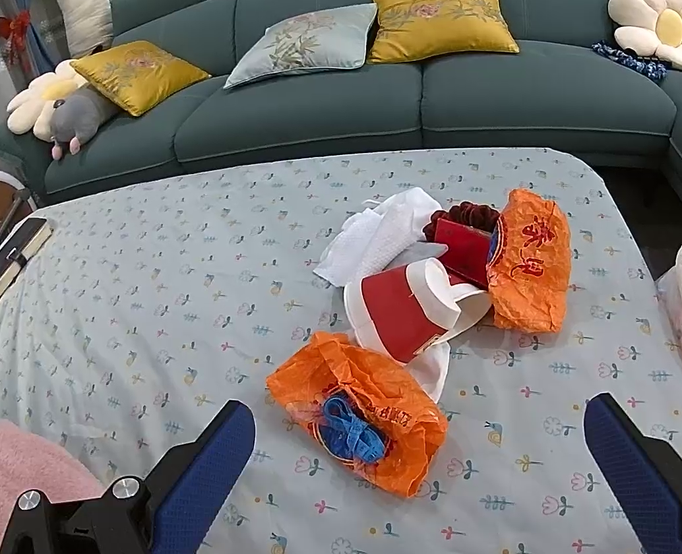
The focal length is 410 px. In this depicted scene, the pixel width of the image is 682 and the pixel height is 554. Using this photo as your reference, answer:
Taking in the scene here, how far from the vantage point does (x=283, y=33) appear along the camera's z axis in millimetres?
1070

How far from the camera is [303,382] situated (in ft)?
1.07

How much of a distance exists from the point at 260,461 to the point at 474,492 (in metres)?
0.17

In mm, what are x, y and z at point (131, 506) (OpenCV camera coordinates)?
(-48, 48, 69)

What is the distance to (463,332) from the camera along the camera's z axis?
0.36m

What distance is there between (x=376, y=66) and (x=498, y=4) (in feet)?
1.62

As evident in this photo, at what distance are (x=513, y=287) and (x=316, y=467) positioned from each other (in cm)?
23.0

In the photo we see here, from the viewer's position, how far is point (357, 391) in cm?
31.1

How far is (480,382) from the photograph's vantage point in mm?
319

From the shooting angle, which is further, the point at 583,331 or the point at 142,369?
the point at 142,369

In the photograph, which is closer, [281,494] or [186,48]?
[281,494]

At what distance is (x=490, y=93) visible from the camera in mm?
858

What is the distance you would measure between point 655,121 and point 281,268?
3.234 feet

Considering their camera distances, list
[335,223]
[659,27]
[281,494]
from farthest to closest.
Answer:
[659,27], [335,223], [281,494]

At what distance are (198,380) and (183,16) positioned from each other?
1633 mm

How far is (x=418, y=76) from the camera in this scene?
97.5 centimetres

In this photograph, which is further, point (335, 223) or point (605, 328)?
point (335, 223)

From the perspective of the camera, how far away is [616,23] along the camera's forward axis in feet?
3.25

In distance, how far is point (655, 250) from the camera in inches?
34.97

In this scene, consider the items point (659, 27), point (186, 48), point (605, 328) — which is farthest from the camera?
point (186, 48)

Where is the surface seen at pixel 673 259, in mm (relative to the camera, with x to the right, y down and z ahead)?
(912, -53, 852)

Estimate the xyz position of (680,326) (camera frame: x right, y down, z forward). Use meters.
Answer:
(0.328, 0.049, 0.294)

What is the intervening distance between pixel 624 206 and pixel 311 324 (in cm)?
112.5
